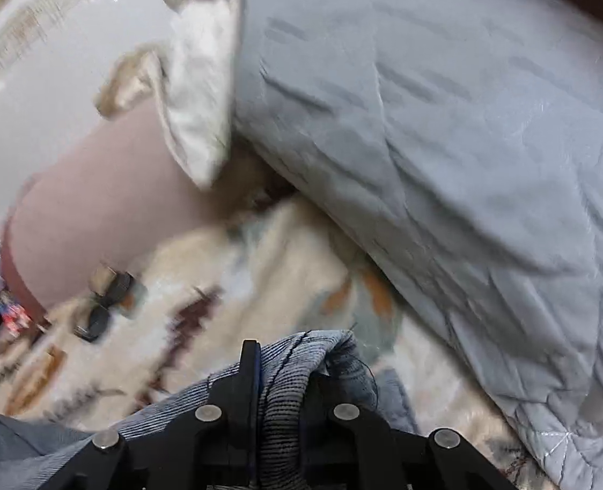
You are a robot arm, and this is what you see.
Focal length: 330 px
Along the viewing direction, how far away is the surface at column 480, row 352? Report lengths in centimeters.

In camera coordinates, the surface at column 480, row 352 has a depth of 14.9 centimeters.

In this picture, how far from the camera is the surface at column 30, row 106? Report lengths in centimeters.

The z-distance from the camera to the surface at column 30, row 106 is 51.5 centimeters.

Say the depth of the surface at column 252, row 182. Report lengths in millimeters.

From where the picture was taken, the surface at column 252, row 182 is about 418 millimeters away.

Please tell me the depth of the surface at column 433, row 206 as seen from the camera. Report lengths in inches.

Measured from the camera, the surface at column 433, row 206 is 5.8 inches away.

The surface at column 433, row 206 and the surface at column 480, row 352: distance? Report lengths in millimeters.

The Euclidean distance from the surface at column 433, row 206 to the surface at column 480, row 352 measures 81 millimeters.

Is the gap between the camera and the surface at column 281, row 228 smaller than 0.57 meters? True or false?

true

